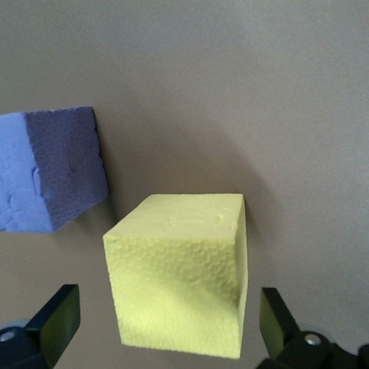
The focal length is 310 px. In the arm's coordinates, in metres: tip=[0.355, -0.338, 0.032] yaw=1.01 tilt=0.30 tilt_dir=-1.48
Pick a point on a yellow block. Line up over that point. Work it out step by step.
Yellow block: at (180, 275)
Spot straight below the gripper: (170, 303)
Error right in the image ≈ 0.013 m
Error up in the image ≈ 0.033 m
Image right, in the arm's axes = (cos(yaw), sin(yaw)) = (cos(1.01), sin(1.01)) = (0.532, 0.847)
Image up, in the arm's axes = (-sin(yaw), cos(yaw)) = (-0.847, 0.532)
Move = error right * image right + error up * image up = 0.013 * (0.532, 0.847) + 0.033 * (-0.847, 0.532) = (-0.021, 0.029) m
New position = tip + move = (0.355, -0.338) + (-0.021, 0.029) = (0.334, -0.309) m
Length of the move = sqrt((-0.021)^2 + 0.029^2) = 0.036 m
Already lined up (within 0.02 m)? 0.036 >= 0.02, so no
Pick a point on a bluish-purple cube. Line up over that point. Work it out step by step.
Bluish-purple cube: at (21, 169)
Spot straight below the gripper: (170, 303)
Error right in the image ≈ -0.063 m
Error up in the image ≈ 0.075 m
Image right, in the arm's axes = (cos(yaw), sin(yaw)) = (cos(1.01), sin(1.01)) = (0.532, 0.847)
Image up, in the arm's axes = (-sin(yaw), cos(yaw)) = (-0.847, 0.532)
Move = error right * image right + error up * image up = -0.063 * (0.532, 0.847) + 0.075 * (-0.847, 0.532) = (-0.097, -0.013) m
New position = tip + move = (0.355, -0.338) + (-0.097, -0.013) = (0.258, -0.351) m
Length of the move = sqrt((-0.097)^2 + (-0.013)^2) = 0.098 m
Already lined up (within 0.02 m)? 0.098 >= 0.02, so no
